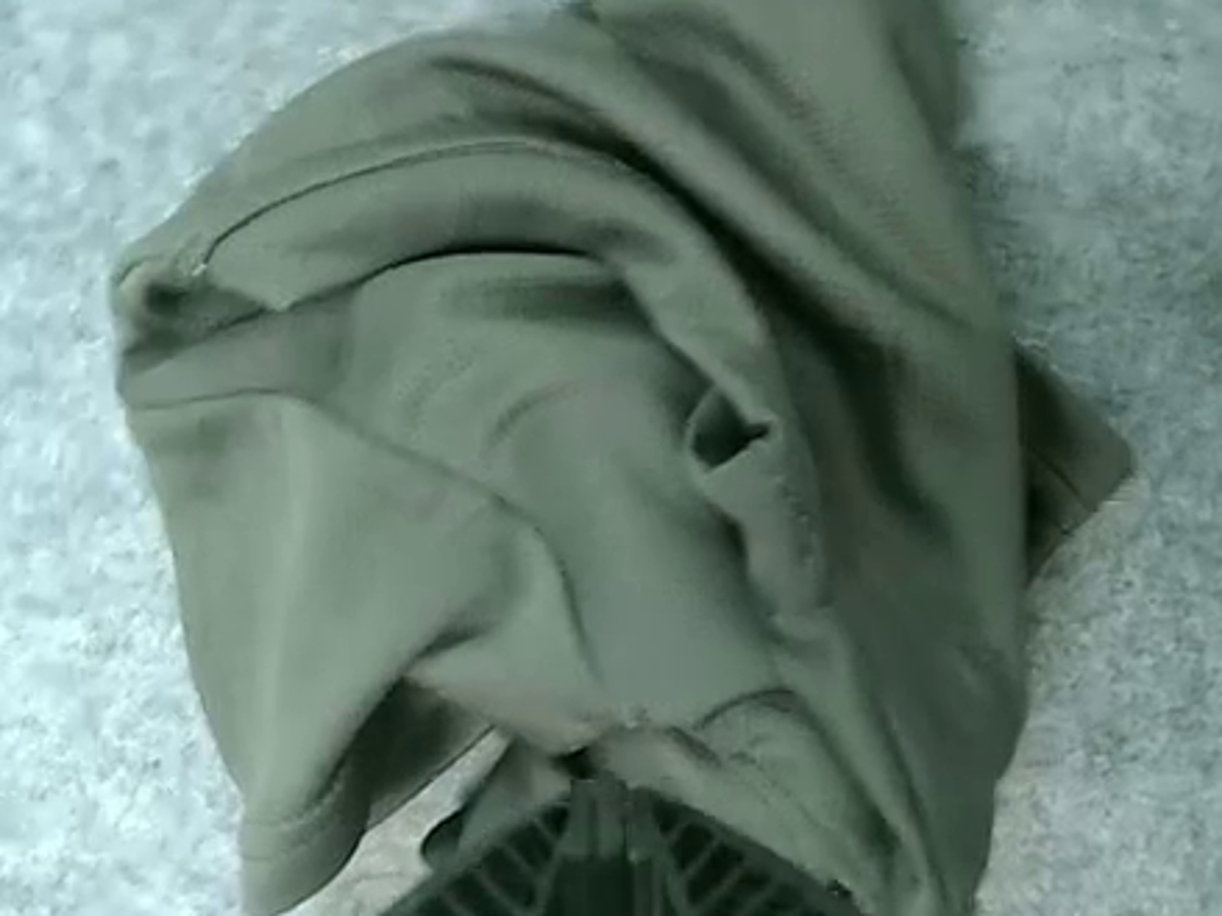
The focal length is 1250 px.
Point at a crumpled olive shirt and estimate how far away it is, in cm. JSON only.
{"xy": [591, 463], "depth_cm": 19.5}
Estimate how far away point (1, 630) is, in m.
0.260
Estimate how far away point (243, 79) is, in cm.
23.7
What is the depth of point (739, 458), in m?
0.174
